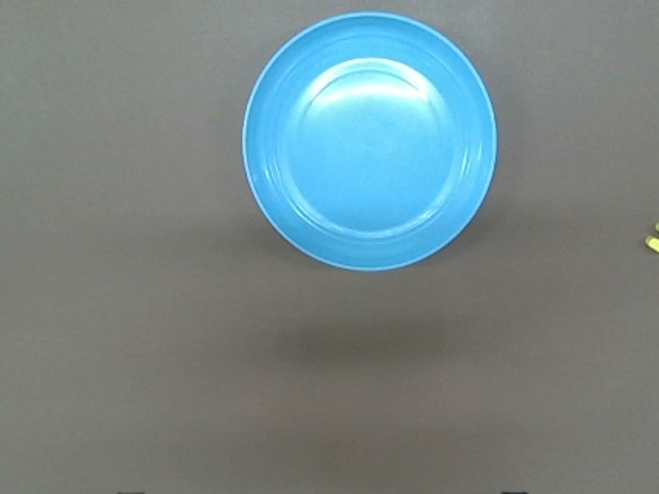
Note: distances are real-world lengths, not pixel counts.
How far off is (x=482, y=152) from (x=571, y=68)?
0.317ft

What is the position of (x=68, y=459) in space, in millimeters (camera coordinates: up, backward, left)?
(-206, -580, 252)

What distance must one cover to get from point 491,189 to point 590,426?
0.242m

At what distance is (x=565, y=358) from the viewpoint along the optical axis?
51.9 cm

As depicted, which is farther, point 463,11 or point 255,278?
point 255,278

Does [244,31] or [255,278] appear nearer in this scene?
[244,31]

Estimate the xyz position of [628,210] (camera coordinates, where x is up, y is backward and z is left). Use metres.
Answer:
(0.030, -0.488, -0.251)

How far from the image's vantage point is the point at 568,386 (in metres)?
0.524

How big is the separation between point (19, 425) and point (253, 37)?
42.0 cm

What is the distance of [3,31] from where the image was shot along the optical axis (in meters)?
0.499

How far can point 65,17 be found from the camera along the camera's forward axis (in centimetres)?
49.3

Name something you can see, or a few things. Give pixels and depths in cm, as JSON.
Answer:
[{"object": "blue plate", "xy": [371, 141], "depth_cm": 48.9}]

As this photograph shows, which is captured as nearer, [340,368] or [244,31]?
[244,31]

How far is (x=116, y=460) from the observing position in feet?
1.891

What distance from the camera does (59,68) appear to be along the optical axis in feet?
1.646

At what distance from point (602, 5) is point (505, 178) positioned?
149mm

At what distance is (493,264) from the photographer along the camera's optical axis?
1.663ft

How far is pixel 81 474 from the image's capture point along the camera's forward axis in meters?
0.583
